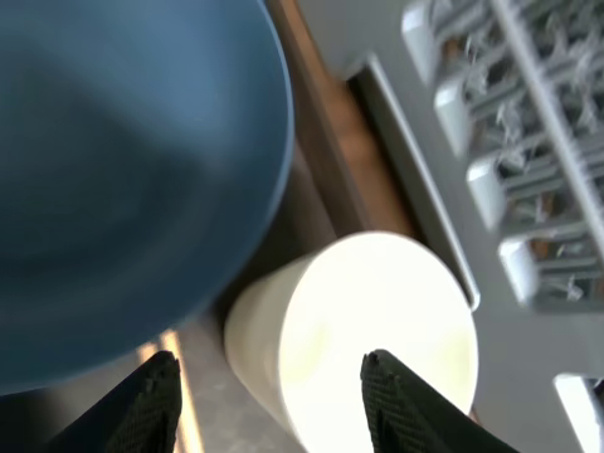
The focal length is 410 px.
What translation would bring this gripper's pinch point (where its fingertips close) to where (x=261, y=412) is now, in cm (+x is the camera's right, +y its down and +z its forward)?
(-1.1, 5.4, 9.6)

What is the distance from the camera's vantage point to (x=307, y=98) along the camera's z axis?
23.3 centimetres

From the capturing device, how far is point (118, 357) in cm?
11.4

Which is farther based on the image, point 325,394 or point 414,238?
point 414,238

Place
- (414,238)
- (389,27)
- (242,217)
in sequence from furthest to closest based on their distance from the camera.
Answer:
(414,238) → (389,27) → (242,217)

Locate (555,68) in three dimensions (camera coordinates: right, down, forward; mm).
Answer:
(204, -128, 345)

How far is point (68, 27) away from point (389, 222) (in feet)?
0.63

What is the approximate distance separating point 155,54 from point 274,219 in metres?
0.10

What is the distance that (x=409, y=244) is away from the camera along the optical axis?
14.1 centimetres

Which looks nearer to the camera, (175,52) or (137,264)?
(137,264)

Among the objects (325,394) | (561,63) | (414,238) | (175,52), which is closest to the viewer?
(325,394)

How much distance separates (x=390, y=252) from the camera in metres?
0.14

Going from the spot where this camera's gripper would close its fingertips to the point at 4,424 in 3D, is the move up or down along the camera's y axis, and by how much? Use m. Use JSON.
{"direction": "down", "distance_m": 0.041}

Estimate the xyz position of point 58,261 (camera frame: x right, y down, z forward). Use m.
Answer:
(-0.101, 0.014, 0.161)

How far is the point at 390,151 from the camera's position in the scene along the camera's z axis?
0.794 feet

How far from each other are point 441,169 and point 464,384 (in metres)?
0.11

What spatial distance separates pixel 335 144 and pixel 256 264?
0.08 metres

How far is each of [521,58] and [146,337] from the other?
0.17m

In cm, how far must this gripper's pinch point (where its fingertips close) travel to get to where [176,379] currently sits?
2.0

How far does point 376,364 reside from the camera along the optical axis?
0.09 metres

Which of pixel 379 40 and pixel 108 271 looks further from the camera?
pixel 379 40

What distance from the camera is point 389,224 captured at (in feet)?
0.80

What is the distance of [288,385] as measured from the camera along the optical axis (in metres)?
0.11

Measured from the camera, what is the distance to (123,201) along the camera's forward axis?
17.8 centimetres

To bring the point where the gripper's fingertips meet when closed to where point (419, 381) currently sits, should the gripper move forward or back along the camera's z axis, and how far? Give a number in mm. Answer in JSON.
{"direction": "back", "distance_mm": 18}

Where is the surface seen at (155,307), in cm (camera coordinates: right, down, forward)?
(-4.9, 2.7, 13.4)

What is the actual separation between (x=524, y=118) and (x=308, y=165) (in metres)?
0.10
